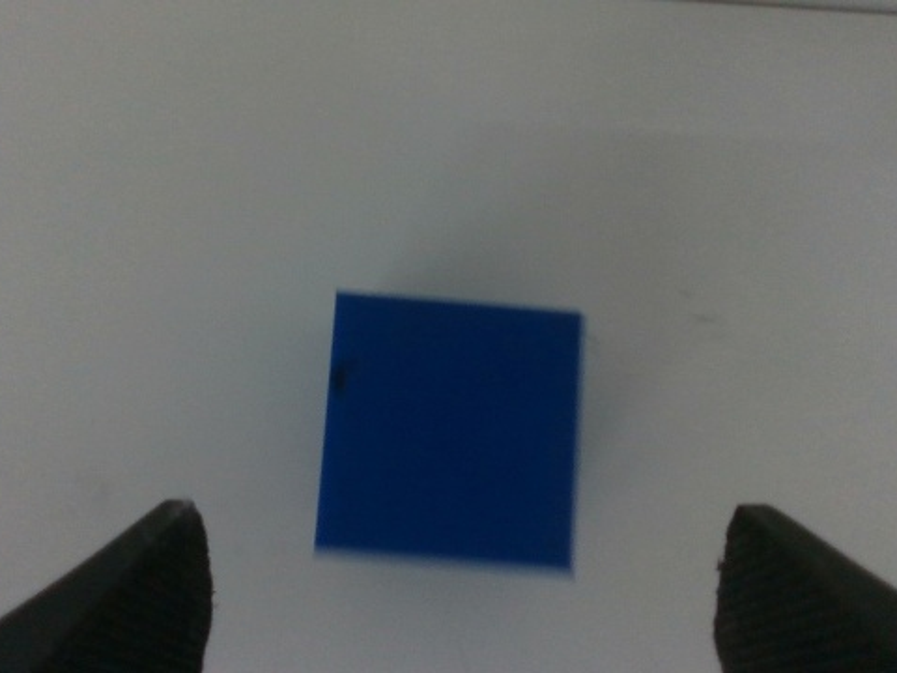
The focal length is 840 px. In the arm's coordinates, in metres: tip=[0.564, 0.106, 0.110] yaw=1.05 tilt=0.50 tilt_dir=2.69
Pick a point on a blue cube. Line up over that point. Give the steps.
Blue cube: at (451, 417)
Where the gripper would land: (463, 532)
Offset right in the picture ≈ -0.002 m
Offset up in the picture ≈ 0.022 m
Picture right, in the arm's axes = (cos(yaw), sin(yaw)) = (cos(1.05), sin(1.05)) = (0.498, 0.867)
Picture up, in the arm's axes = (-sin(yaw), cos(yaw)) = (-0.867, 0.498)
Move = offset right × picture right + offset up × picture up = -0.002 × (0.498, 0.867) + 0.022 × (-0.867, 0.498) = (-0.020, 0.009) m
Target = tip + move = (0.564, 0.106) + (-0.020, 0.009) = (0.544, 0.115) m
Distance to move = √((-0.020)² + 0.009²) = 0.022 m
Lined up already (within 0.02 m)? 0.022 ≥ 0.02, so no
